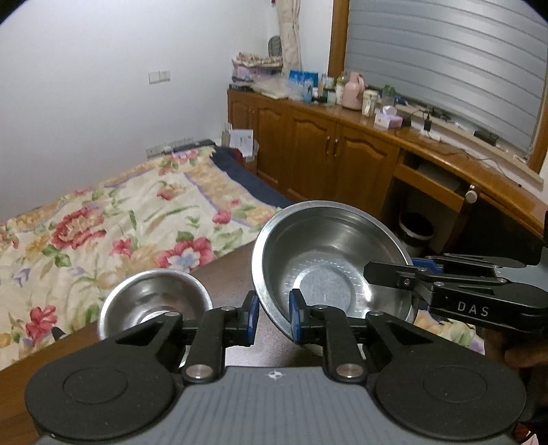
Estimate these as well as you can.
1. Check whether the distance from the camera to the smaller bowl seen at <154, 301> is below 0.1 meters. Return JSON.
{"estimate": false}
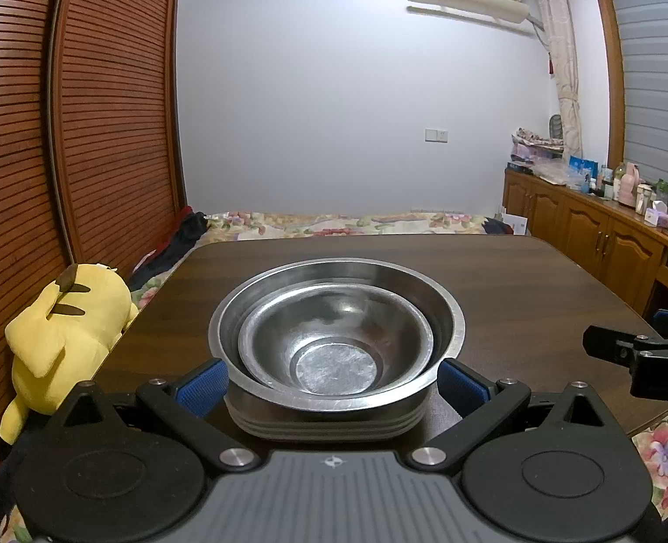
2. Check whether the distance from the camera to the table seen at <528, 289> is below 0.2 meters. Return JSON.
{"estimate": false}
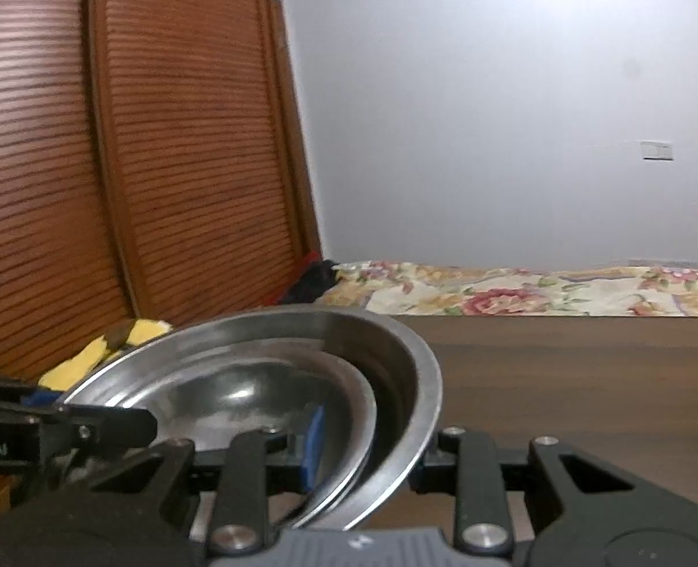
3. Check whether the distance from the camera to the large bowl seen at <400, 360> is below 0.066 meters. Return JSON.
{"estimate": false}
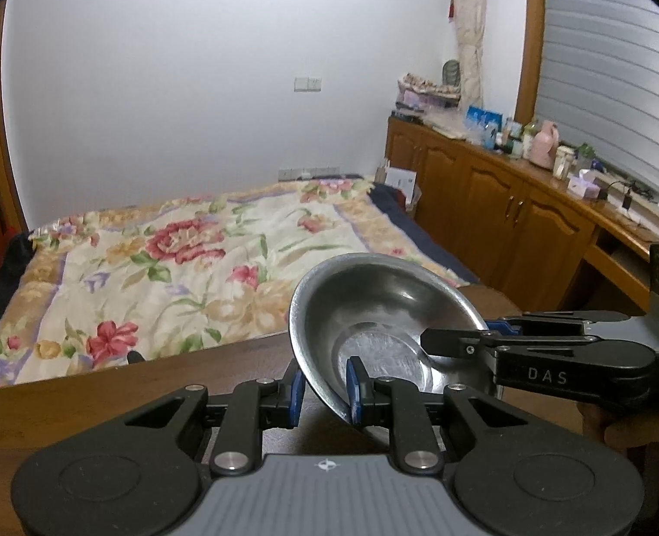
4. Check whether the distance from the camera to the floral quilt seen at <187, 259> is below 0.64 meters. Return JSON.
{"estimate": false}
